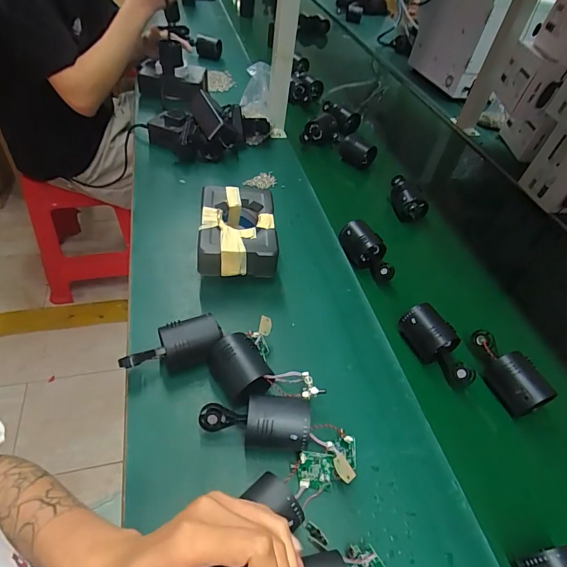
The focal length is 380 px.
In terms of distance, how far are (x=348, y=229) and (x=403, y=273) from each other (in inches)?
18.99

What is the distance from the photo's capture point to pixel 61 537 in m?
0.262

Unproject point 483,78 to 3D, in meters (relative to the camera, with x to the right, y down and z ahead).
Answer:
(0.556, -0.572, 1.064)

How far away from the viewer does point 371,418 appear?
1.500ft

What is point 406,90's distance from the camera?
55.22 inches

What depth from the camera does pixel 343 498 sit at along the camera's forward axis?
39.6cm

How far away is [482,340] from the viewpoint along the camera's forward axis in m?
0.541

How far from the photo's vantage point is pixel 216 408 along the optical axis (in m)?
0.411

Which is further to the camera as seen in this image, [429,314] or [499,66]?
[499,66]

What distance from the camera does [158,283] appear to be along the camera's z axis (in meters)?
0.569

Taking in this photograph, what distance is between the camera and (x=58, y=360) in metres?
1.276

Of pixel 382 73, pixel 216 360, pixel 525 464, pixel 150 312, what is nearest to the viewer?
pixel 216 360

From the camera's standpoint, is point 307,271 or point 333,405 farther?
point 307,271

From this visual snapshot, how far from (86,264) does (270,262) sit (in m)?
1.106

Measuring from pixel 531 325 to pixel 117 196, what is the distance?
1.196 m

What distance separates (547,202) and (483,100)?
1.357 feet

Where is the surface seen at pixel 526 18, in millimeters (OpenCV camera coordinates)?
(606, -661, 953)

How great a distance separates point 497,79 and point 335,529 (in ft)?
3.761

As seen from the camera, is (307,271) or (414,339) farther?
(307,271)

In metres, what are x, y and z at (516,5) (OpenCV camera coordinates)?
(0.574, -0.684, 0.941)

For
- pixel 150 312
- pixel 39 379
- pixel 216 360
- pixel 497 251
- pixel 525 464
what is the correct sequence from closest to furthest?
pixel 216 360
pixel 150 312
pixel 525 464
pixel 497 251
pixel 39 379

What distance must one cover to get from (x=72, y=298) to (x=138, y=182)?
913 millimetres

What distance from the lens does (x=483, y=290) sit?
39.75 inches
